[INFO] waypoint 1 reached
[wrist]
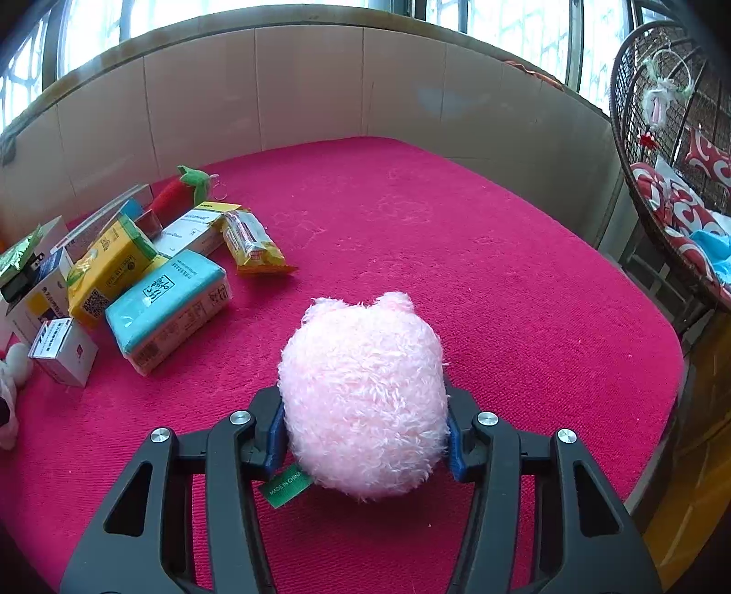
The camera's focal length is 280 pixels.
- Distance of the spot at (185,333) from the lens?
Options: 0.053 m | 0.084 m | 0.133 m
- 0.133 m
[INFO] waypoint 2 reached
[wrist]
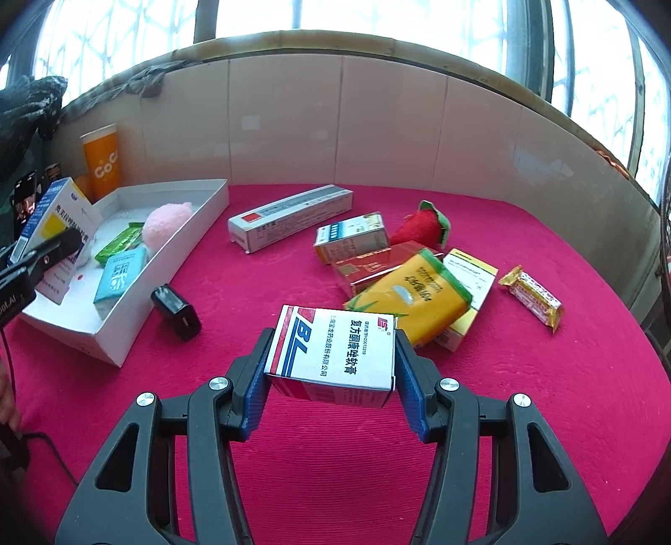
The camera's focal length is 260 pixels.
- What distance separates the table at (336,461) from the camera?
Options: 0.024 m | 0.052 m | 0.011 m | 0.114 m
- 0.114 m
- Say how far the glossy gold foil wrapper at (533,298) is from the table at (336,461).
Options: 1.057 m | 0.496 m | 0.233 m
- 0.233 m
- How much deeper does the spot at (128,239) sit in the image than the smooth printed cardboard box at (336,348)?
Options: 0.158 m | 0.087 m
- 0.158 m
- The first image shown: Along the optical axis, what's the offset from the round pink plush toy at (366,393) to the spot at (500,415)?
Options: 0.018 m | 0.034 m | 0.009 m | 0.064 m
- 0.034 m
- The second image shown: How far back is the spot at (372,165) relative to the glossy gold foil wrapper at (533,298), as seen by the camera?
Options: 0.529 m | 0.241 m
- 0.241 m
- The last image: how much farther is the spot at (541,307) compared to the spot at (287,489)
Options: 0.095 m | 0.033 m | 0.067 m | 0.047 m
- 0.095 m
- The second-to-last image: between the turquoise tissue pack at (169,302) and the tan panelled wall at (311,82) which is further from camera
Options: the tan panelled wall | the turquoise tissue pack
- the tan panelled wall
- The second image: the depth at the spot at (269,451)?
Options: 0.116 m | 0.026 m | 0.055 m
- 0.116 m
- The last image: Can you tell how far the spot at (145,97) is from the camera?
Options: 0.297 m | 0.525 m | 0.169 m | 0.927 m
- 0.297 m
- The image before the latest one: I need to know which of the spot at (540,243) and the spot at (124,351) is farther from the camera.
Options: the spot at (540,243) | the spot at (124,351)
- the spot at (540,243)
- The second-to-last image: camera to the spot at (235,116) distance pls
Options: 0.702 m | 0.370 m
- 0.370 m
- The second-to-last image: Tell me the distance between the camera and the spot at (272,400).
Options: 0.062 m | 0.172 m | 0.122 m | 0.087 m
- 0.087 m
